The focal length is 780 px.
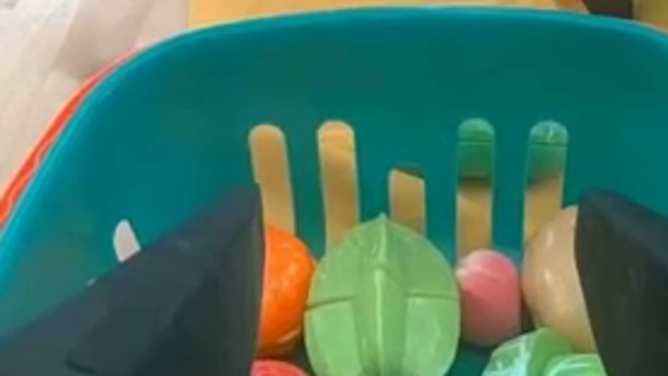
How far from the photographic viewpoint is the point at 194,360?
8.1cm

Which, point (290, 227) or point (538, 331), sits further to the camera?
point (290, 227)

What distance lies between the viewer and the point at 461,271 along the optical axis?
27.8 centimetres

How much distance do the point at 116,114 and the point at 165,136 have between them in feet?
0.075

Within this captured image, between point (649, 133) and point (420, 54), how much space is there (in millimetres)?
85

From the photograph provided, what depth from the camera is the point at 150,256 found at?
8.5cm

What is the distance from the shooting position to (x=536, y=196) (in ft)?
0.991

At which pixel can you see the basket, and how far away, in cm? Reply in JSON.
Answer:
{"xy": [406, 78], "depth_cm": 28.4}

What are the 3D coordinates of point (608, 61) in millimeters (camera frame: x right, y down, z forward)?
(96, -44, 271)

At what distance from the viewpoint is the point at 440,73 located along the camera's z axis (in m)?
0.282

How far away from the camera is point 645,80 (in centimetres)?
26.9

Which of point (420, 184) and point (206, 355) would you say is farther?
point (420, 184)

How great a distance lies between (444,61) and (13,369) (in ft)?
0.768

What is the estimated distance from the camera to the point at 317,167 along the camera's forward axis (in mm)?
300

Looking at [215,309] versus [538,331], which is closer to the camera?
[215,309]

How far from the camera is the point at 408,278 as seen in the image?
0.263 metres

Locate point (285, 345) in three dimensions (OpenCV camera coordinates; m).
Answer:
(-0.016, 0.053, 0.275)

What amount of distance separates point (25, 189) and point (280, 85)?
3.76 inches
